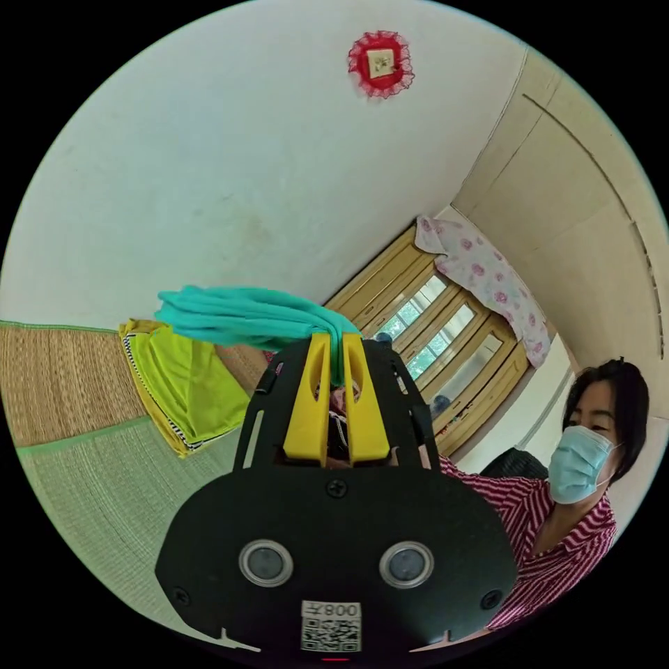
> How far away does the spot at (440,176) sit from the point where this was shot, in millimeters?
1055 mm
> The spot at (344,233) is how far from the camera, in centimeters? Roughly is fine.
88 cm
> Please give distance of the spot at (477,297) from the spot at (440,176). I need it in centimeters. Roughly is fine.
100 cm
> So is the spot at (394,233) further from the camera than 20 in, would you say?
yes
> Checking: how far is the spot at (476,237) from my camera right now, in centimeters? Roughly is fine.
139 cm
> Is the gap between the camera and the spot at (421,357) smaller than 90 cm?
no
